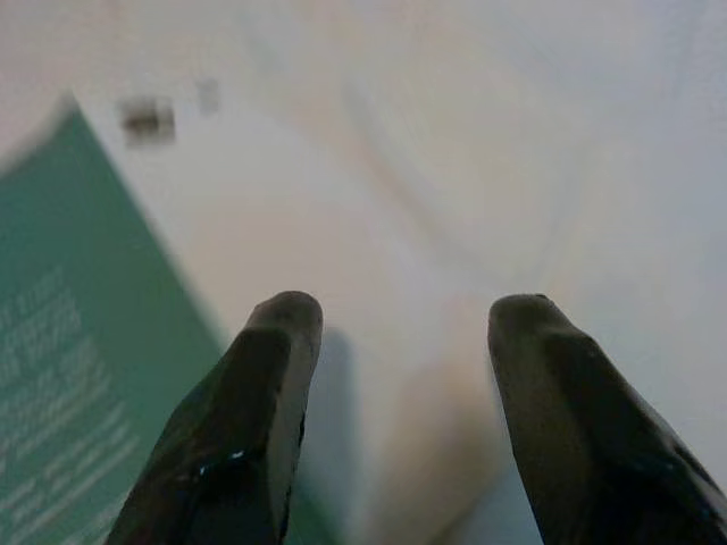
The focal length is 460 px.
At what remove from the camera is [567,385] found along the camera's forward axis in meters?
0.067

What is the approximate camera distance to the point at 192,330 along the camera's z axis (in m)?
0.153

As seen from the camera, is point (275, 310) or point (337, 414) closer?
point (275, 310)

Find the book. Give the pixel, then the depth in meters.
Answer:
[80,374], 0.147 meters

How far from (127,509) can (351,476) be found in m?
0.073

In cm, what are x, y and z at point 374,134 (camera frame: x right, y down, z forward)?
(0.2, -6.0, 19.7)

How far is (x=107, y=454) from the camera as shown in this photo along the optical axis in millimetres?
132

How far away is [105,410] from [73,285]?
0.052 m

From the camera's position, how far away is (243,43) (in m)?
0.251

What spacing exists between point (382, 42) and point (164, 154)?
0.119 meters

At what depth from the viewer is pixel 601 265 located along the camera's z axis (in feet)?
0.487

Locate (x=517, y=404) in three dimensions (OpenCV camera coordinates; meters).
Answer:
(0.027, 0.023, 0.084)

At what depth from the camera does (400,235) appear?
165mm

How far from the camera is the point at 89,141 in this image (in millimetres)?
213

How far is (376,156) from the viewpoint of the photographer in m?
0.189

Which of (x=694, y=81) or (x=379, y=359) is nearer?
(x=379, y=359)

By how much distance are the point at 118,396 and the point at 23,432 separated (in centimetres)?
2.9

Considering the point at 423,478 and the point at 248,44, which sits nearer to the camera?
the point at 423,478
